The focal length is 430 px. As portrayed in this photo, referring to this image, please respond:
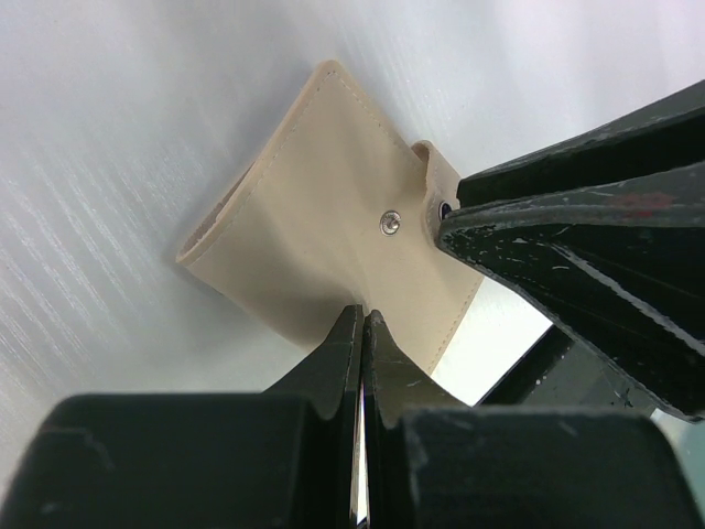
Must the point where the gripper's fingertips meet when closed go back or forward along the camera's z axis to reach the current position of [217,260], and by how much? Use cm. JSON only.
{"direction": "back", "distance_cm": 2.7}

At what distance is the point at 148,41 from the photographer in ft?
0.378

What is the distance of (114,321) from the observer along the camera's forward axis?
0.394ft

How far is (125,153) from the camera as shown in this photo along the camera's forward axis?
11.6 cm

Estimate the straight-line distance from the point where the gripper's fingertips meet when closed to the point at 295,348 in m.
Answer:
0.026

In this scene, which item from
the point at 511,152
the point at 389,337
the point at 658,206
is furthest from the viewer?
the point at 511,152

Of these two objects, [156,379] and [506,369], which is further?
[506,369]

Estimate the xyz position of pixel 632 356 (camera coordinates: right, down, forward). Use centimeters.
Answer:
(7.2, 2.4, 11.1)

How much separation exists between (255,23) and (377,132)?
0.049 m

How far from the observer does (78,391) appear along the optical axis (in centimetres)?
11.8

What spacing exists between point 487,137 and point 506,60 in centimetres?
3.6

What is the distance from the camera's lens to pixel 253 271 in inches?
5.04

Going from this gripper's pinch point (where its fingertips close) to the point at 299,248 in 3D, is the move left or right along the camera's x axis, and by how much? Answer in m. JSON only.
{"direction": "left", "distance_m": 0.019}

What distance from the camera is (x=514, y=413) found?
0.108ft

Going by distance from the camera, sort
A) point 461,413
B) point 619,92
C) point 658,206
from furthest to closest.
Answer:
point 619,92
point 658,206
point 461,413

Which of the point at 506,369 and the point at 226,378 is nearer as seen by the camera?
the point at 226,378

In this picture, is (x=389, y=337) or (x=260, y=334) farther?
(x=260, y=334)

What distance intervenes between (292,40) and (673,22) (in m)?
0.264

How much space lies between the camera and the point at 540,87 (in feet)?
0.672

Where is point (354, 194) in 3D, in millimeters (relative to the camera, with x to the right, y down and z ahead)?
(-1, -23, 141)

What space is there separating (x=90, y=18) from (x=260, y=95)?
0.046 m

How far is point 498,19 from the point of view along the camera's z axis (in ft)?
0.602

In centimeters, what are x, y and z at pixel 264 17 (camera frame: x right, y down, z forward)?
(-2.9, -7.6, 13.1)

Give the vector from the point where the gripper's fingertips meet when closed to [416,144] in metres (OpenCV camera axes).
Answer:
(0.020, -0.063, 0.006)

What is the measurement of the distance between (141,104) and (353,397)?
0.320 ft

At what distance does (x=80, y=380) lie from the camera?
0.118m

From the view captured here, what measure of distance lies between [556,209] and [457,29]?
109 millimetres
